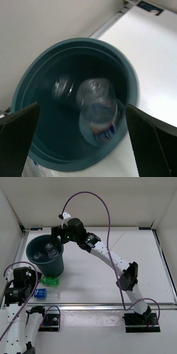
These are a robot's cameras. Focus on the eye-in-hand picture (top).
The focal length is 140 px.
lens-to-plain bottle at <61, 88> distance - 34 centimetres
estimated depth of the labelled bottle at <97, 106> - 28 centimetres
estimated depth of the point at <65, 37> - 58 centimetres
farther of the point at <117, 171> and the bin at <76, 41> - The point at <117, 171>
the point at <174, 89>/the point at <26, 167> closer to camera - The point at <174, 89>
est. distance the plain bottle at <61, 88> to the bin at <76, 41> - 12 centimetres
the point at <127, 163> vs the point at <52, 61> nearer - The point at <52, 61>
